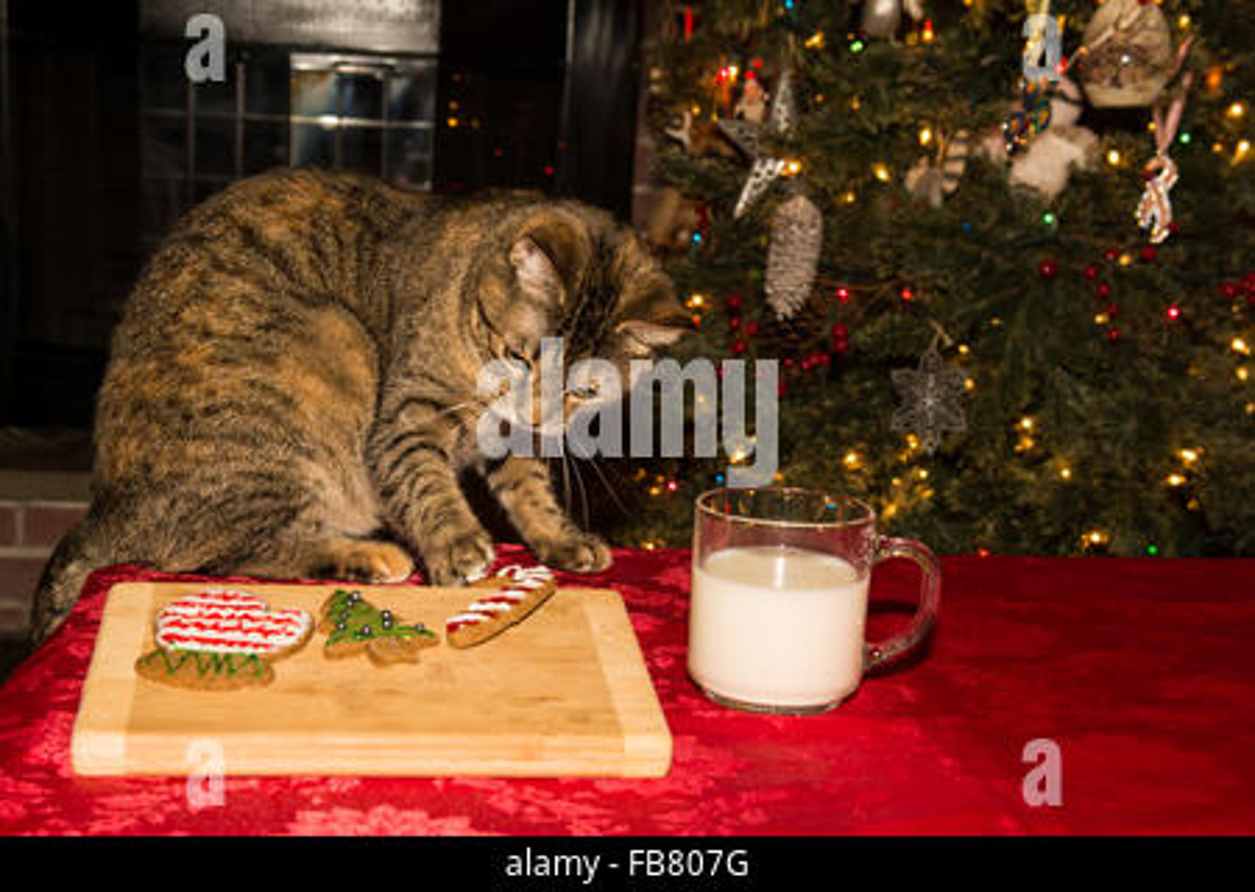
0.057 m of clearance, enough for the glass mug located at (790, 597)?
nope
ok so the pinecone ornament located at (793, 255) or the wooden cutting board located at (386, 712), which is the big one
wooden cutting board
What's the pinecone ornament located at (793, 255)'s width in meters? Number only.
0.043
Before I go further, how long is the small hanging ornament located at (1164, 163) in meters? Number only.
0.166
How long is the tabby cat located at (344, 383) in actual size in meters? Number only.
0.459
